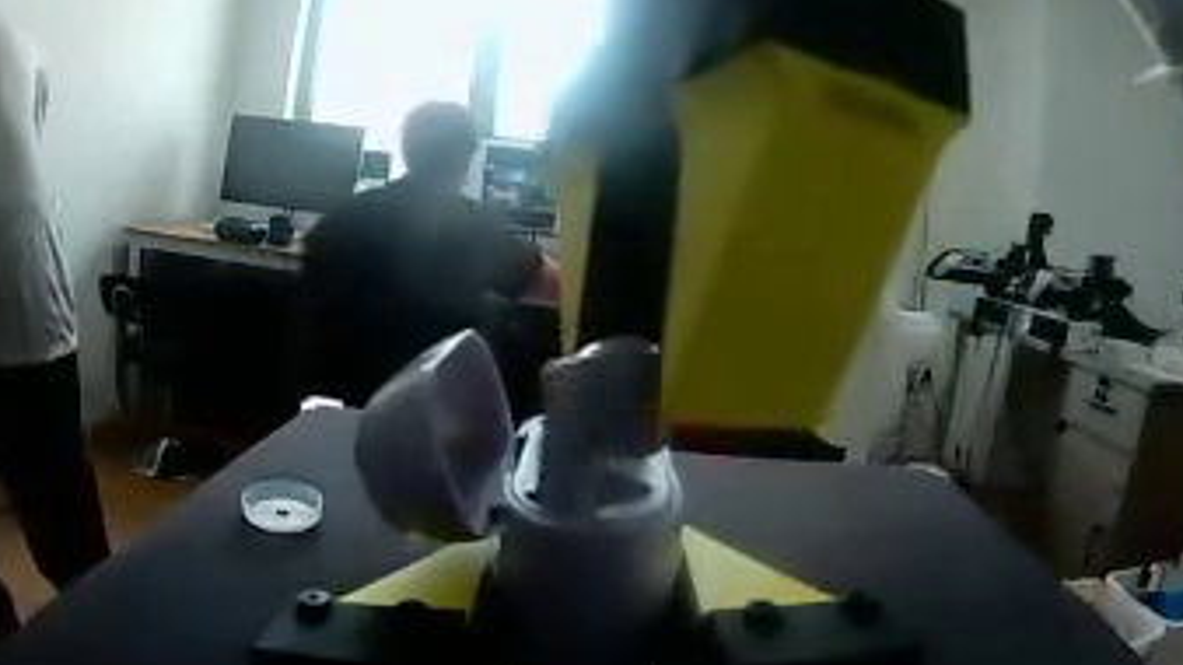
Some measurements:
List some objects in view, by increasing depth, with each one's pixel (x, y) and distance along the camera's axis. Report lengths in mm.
white plastic basket: [1142, 631], 1027 mm
computer monitor: [271, 162], 2568 mm
computer monitor: [512, 176], 2751 mm

